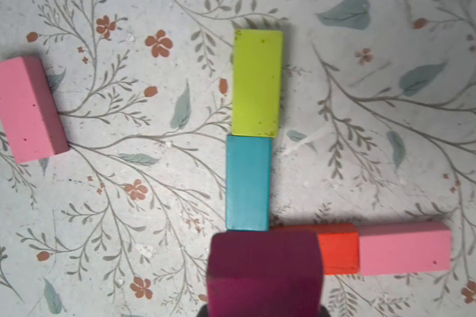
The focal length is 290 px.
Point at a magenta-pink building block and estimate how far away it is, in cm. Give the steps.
Location: (398, 247)
Opposite edges: (359, 251), (450, 245)
Size in pixels = sqrt((450 - 359)**2 + (251 - 245)**2) = 91 px
Actual size ~ 6.1 cm
Distance = focal length * actual size / size in pixels = 290 * 6.1 / 91 = 19.4 cm
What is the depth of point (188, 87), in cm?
19.2
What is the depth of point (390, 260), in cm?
19.7
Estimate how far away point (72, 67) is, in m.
0.191
